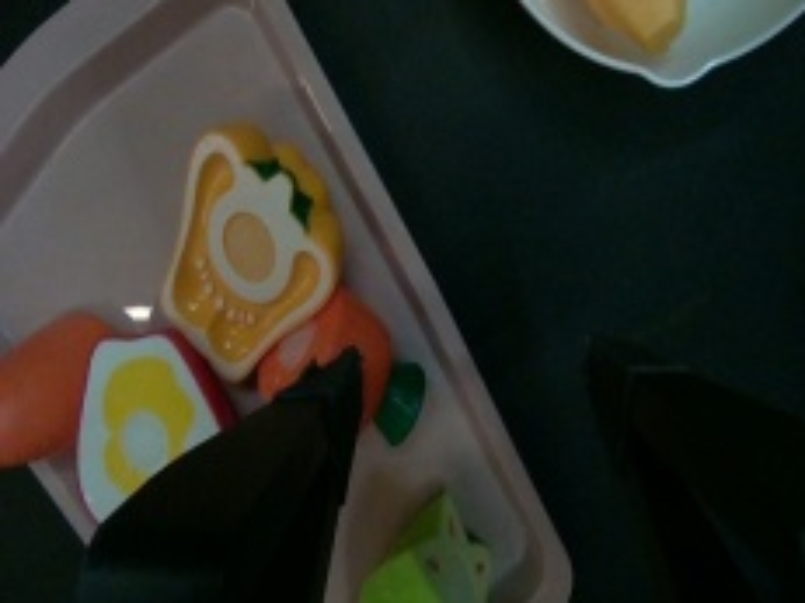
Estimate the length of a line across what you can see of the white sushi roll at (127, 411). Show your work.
Actual size ≈ 4.5 cm
Edge pixels: (78, 450), (194, 361)
Apparent size = √((194 - 78)² + (450 - 361)²) = 146 px
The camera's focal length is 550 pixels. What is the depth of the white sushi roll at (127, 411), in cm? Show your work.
Depth = focal length · actual size / apparent size = 550 · 4.5 / 146 = 17.0 cm
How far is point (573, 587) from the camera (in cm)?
20.7
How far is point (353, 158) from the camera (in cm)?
16.7
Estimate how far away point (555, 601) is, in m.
0.201
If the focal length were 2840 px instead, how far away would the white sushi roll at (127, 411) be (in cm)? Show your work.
Depth = focal length · actual size / apparent size = 2840 · 4.5 / 146 = 87.5 cm
